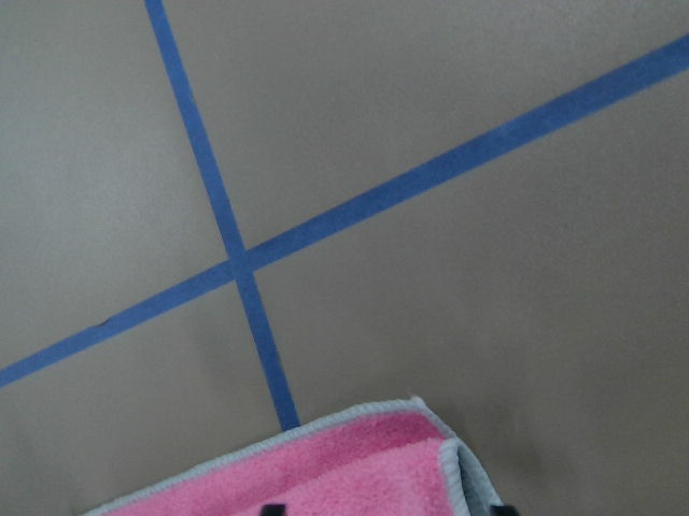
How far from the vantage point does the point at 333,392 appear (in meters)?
0.207

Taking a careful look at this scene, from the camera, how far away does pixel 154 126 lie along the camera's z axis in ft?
0.819

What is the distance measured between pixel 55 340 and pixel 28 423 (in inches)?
2.17

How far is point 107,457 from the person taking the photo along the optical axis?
0.261 m

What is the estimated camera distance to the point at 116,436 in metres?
0.259

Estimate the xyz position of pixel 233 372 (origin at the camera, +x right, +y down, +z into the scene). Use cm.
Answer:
(-5.1, 5.3, 22.8)

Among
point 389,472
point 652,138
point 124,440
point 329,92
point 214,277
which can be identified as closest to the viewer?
point 652,138

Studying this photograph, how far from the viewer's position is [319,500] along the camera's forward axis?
0.647ft

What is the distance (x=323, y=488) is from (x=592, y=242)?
138mm

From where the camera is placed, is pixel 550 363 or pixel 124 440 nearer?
pixel 550 363

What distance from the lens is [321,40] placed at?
211 millimetres

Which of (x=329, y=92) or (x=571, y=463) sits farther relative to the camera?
(x=329, y=92)

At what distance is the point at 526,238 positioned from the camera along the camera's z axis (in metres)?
0.176

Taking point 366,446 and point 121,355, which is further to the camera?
point 121,355

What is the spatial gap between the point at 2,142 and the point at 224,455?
234 millimetres

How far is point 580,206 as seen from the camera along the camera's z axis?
0.554 ft

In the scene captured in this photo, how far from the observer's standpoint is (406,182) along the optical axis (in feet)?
0.638

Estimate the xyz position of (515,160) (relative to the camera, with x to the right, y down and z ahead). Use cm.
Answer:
(6.1, -3.4, 17.8)

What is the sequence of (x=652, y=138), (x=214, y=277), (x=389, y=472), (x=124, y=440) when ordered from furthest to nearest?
1. (x=124, y=440)
2. (x=214, y=277)
3. (x=389, y=472)
4. (x=652, y=138)

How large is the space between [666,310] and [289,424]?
0.490 feet

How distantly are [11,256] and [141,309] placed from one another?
110 mm

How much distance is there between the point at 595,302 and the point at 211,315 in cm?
16.2

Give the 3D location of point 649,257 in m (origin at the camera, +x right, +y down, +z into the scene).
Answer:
(0.099, 0.000, 0.160)
